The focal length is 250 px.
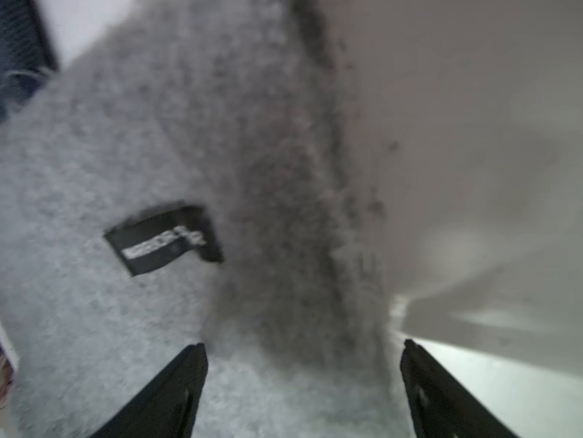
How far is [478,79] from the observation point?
6.8 centimetres

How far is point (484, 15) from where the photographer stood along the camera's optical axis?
0.063 meters

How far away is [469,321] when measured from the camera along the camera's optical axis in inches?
3.54

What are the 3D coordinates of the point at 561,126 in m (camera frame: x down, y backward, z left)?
(-0.023, -0.063, -0.074)

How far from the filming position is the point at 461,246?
83 mm

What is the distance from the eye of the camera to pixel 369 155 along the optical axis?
0.086m

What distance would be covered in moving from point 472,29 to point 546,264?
0.070 m

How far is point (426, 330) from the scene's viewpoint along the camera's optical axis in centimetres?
9.8

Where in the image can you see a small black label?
[162,239]

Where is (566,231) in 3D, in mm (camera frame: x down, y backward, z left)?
(4, -70, -82)

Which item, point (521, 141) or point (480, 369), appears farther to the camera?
point (480, 369)

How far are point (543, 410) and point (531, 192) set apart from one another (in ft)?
0.260

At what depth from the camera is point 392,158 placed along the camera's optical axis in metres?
0.083

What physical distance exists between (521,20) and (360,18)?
0.137ft

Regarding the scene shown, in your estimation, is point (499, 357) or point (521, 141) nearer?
point (521, 141)

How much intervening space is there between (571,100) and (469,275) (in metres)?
0.054

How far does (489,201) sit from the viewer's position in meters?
0.076
